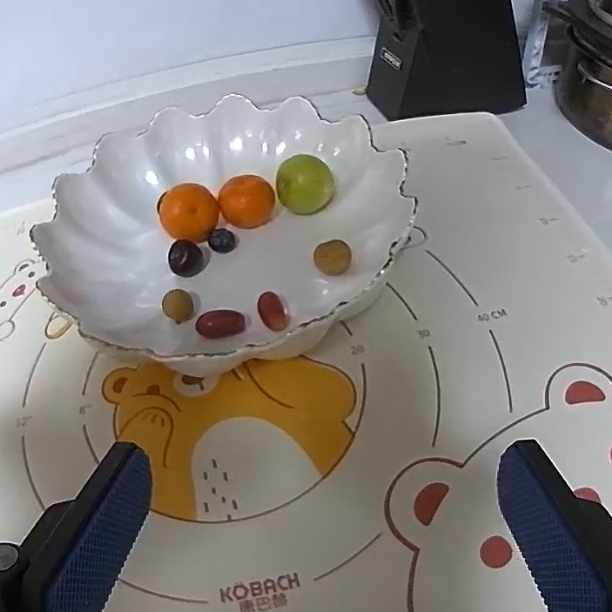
Prompt: If this photo were flipped upside down, would the green fruit located at (x=306, y=179) appear above the knife block located at (x=443, y=16)?
Response: yes

Prompt: Moving a pointer rightward across the image, is the green fruit located at (x=306, y=179) reached after the knife block located at (x=443, y=16)?
Response: no

